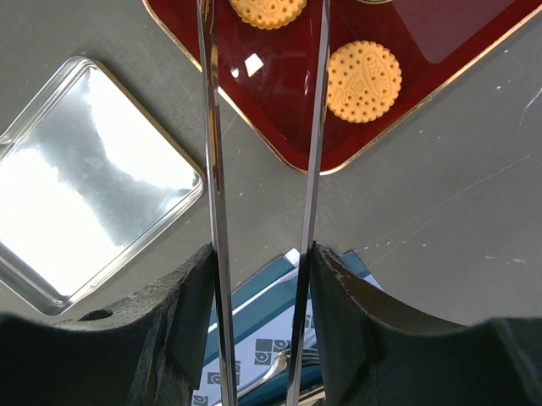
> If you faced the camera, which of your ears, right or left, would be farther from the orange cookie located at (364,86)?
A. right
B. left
A.
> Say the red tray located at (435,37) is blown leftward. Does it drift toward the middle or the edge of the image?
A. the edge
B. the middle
B.
